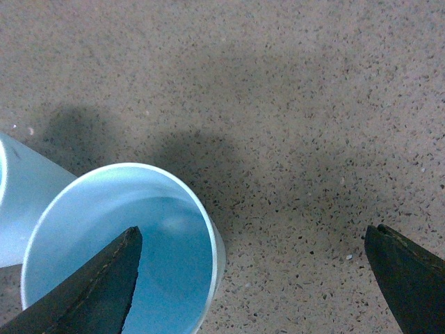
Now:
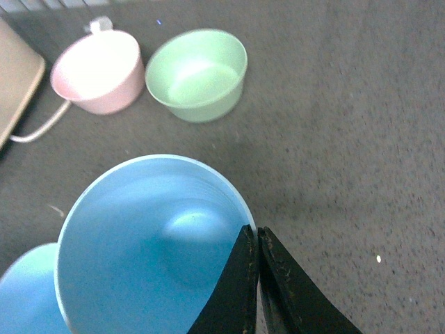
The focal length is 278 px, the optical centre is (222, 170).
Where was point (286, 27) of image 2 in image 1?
out of view
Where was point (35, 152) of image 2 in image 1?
out of view
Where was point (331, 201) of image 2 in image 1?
[360, 95]
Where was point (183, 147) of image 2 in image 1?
[165, 28]
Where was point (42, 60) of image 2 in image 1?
out of view
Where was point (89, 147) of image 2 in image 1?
[42, 29]
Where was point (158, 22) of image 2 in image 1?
out of view
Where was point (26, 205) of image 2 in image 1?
out of view
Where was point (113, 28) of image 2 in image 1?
out of view
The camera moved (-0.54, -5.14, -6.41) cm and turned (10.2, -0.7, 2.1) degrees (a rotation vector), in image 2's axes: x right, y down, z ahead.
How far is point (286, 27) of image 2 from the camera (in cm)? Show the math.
Same point in image 1: out of view, so can't triangulate
Estimated depth ≈ 38.0 cm
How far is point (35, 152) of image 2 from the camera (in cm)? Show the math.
Same point in image 1: out of view, so can't triangulate
Estimated depth ≈ 36.3 cm
